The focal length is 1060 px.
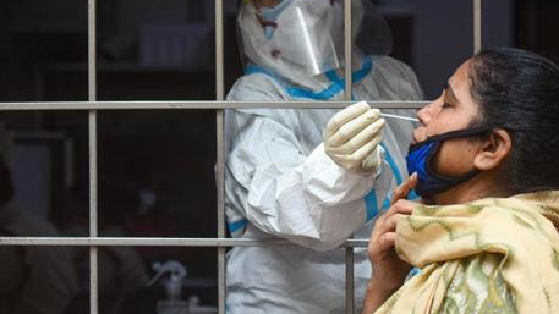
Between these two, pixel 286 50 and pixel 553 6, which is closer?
pixel 286 50

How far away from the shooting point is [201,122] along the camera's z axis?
592 cm

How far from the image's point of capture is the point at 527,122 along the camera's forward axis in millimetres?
1759

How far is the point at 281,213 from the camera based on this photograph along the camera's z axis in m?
2.25

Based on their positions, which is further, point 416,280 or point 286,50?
point 286,50

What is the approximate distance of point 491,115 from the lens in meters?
1.79

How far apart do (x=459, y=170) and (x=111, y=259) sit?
3.34m

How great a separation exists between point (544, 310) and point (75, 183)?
175 inches

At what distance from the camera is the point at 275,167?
240cm

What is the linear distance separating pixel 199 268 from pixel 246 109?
9.55ft

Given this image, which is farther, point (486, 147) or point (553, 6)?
point (553, 6)

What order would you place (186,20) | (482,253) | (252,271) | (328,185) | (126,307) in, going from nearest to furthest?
(482,253), (328,185), (252,271), (126,307), (186,20)

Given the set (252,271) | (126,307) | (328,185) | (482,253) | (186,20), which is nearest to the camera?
(482,253)

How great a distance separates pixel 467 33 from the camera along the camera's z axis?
563 cm

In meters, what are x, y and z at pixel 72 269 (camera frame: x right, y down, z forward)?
(-0.94, 0.51, 4.83)

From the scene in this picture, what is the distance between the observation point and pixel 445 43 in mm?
5554

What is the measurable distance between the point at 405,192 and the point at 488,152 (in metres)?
0.22

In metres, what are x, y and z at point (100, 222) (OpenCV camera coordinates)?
(-0.95, 0.35, 5.64)

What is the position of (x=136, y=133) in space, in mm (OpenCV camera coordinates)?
(-792, -129, 5880)

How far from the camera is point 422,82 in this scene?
551 centimetres

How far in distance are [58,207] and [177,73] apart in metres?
0.97

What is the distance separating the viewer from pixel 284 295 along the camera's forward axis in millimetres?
2532

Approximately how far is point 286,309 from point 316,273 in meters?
0.11
